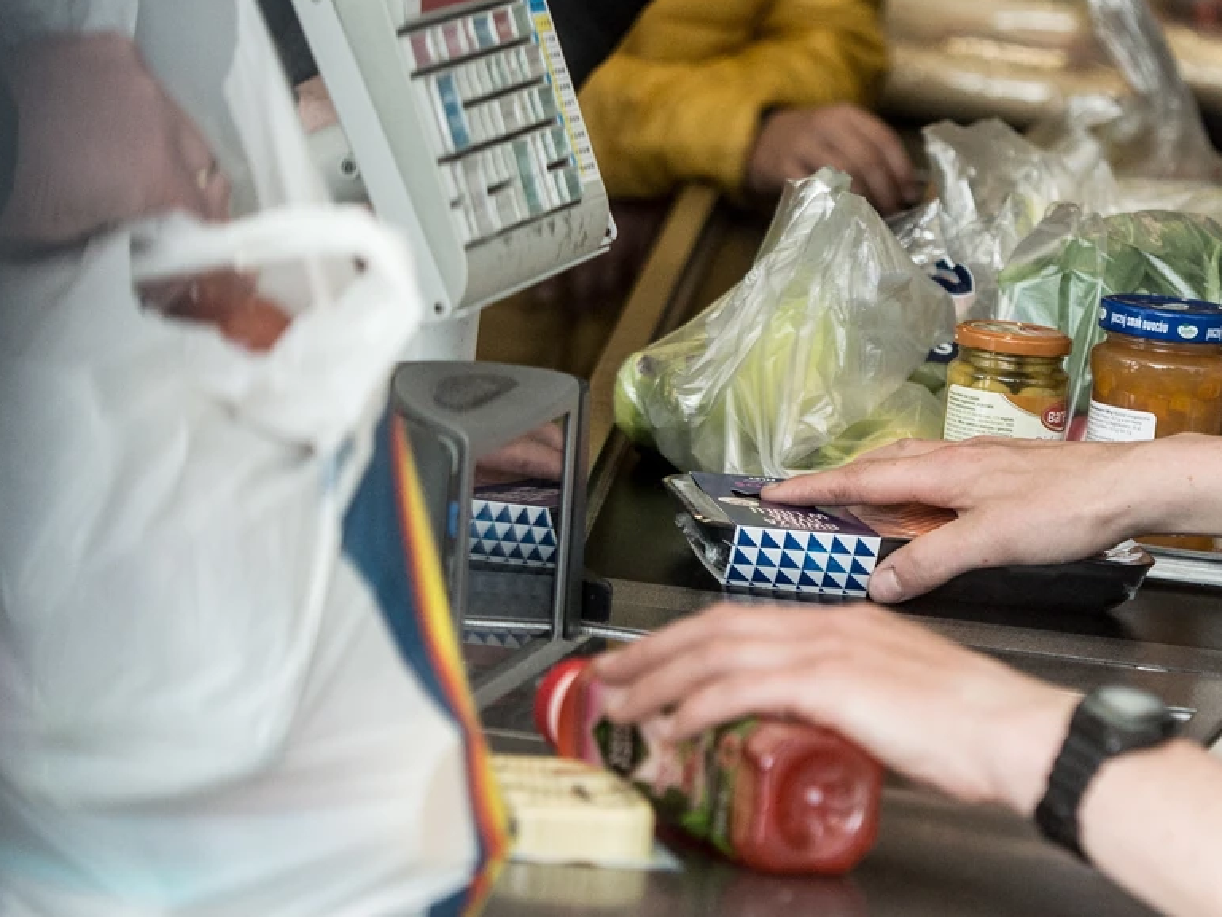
- What distance separates the transparent plastic produce bag at (1218, 263) from the quilted sleeve at (786, 40), in metres? Tell me briefly.
- ~0.93 m
- Length of the plastic sauce bottle at (731, 780) (longest side), in metres? Tell me briefly.
- I'd put the plastic sauce bottle at (731, 780) at 0.16 m.
- Would you say the plastic sauce bottle at (731, 780) is wider than 0.046 m?
- yes
